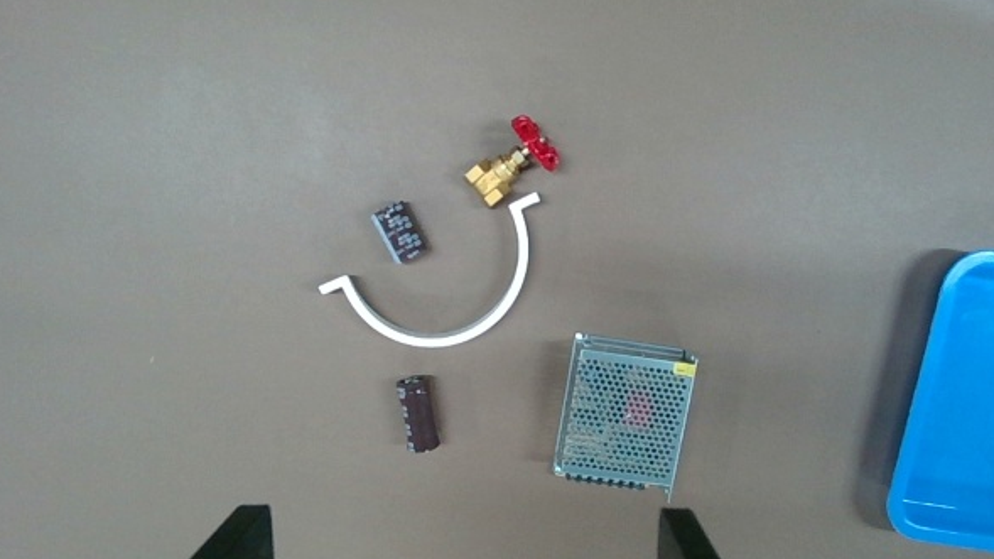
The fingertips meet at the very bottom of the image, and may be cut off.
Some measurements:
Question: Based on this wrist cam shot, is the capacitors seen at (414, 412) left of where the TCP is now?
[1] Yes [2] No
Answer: 1

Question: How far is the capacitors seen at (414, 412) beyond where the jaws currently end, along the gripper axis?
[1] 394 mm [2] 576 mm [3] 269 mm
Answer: 1

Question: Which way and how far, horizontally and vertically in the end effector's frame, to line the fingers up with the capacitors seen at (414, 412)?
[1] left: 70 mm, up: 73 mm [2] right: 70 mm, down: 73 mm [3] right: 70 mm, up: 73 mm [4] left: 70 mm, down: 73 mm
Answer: 4

